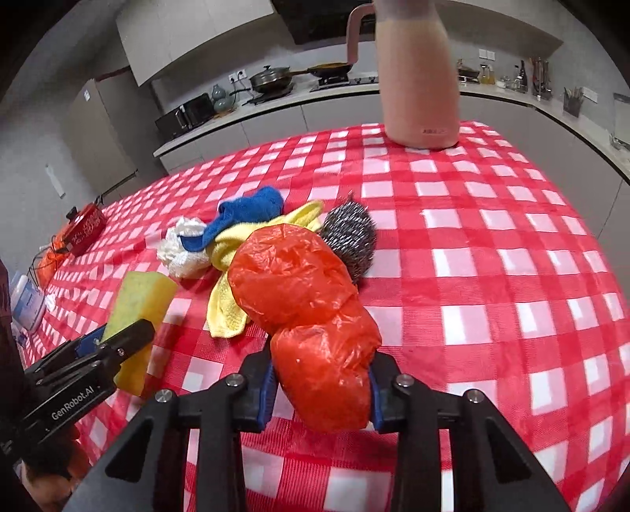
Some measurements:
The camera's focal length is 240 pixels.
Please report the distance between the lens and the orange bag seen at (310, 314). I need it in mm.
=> approx. 94 millimeters
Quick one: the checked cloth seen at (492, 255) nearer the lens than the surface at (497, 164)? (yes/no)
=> yes
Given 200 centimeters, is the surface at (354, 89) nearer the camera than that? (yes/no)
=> yes
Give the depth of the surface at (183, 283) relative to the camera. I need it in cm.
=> approx. 23.5 centimeters
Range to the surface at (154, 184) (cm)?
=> approx. 56.7 centimeters
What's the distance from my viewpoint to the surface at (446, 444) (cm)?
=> approx. 9.8 centimeters
